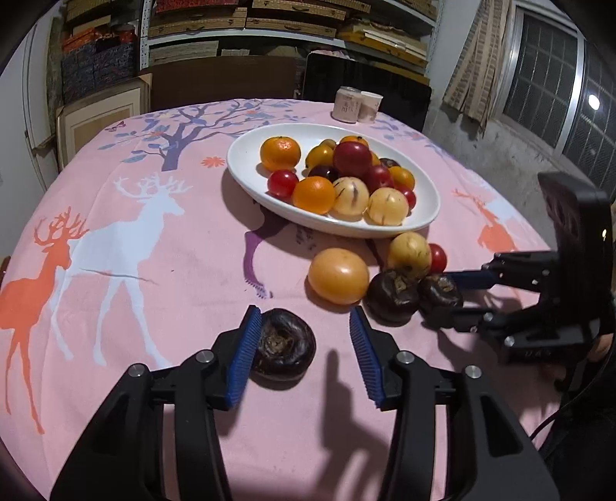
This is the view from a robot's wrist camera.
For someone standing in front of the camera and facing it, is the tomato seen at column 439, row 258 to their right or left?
Left.
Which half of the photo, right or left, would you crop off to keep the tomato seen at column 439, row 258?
Left.
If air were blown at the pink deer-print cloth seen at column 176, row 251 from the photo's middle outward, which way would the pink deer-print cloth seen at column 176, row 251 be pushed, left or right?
Left.
